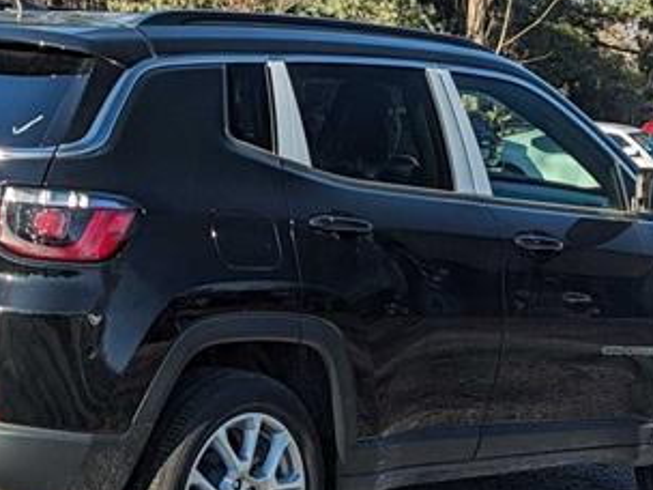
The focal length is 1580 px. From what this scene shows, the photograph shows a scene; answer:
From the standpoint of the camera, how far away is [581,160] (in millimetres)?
6309

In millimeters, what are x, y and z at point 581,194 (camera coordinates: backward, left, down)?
(-6257, -995, -195)

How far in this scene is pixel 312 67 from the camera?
536 cm

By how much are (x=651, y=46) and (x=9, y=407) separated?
105ft

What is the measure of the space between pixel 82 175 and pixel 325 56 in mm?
1295

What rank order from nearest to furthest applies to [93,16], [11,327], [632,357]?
[11,327] → [93,16] → [632,357]

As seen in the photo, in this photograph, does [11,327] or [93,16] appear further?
[93,16]

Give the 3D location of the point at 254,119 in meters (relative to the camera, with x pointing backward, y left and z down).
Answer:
(-5.05, 0.23, -0.40)

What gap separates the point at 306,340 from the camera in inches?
195

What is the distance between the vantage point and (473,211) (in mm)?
5658

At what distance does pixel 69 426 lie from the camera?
4.37 metres

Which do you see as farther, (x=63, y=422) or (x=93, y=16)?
(x=93, y=16)

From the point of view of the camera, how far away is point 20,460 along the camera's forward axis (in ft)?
14.2

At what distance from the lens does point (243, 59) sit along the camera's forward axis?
5.11 m

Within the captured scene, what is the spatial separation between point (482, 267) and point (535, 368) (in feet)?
1.66

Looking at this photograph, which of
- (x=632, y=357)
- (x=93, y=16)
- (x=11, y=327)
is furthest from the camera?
(x=632, y=357)

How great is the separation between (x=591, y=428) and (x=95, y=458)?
2.45 m

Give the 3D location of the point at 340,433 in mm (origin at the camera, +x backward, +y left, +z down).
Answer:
(-5147, -46, 615)

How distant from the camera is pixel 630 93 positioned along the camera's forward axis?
34.7 metres

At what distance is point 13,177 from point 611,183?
282cm

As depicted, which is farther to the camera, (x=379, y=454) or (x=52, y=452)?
(x=379, y=454)

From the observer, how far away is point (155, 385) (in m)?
4.53

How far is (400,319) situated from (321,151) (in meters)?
0.62
